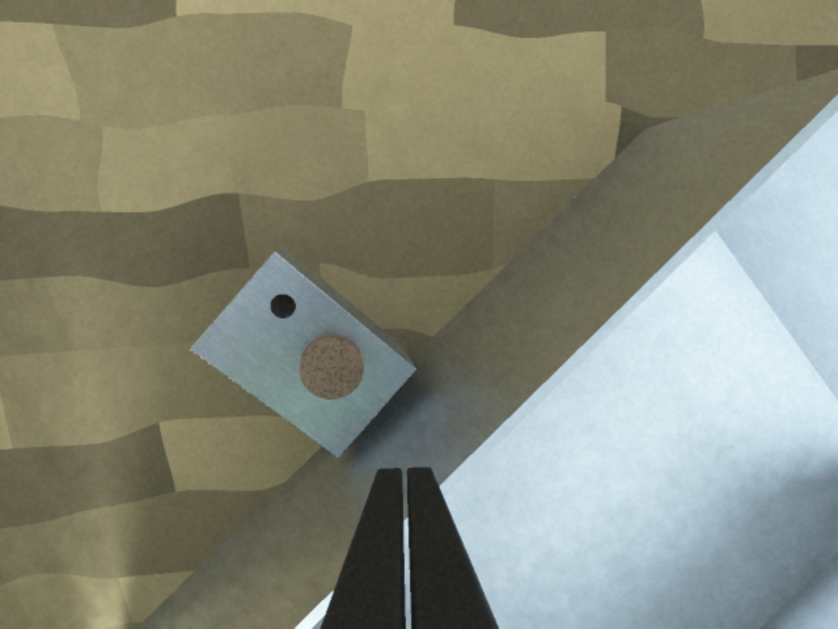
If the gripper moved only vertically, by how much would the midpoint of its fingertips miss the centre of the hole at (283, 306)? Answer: 47 mm
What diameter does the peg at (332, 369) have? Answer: 27 mm
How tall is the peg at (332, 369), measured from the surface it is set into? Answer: 7 mm
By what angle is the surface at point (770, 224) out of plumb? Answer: 0 degrees
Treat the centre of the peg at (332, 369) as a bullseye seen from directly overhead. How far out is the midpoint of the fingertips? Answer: 17 mm
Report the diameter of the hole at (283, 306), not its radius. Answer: 11 mm
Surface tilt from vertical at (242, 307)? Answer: 90 degrees
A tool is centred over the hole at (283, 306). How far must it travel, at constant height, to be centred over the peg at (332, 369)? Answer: 33 mm
